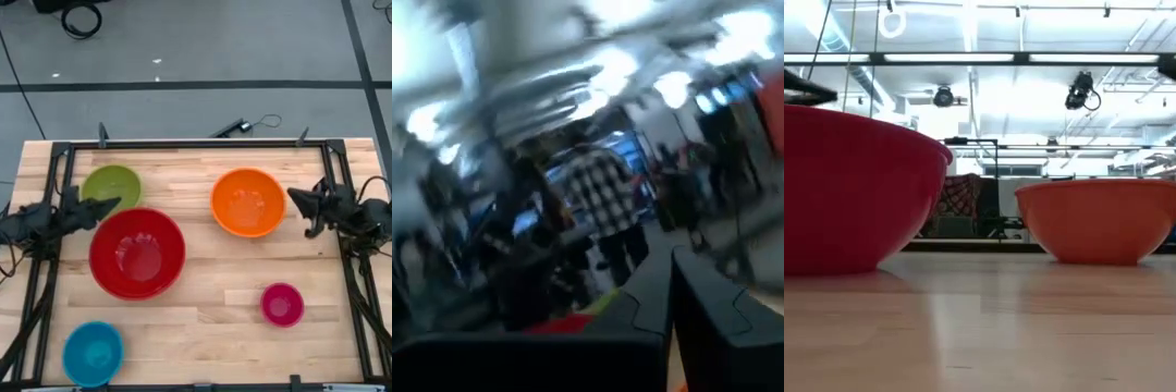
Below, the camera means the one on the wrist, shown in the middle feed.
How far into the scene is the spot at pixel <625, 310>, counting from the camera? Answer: 6.4cm
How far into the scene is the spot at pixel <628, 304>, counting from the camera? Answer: 6.7cm
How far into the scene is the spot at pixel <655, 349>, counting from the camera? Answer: 3.4cm
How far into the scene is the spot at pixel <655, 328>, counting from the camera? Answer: 5.7cm
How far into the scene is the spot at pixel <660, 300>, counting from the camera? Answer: 6.7cm
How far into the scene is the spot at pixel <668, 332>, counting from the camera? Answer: 6.0cm
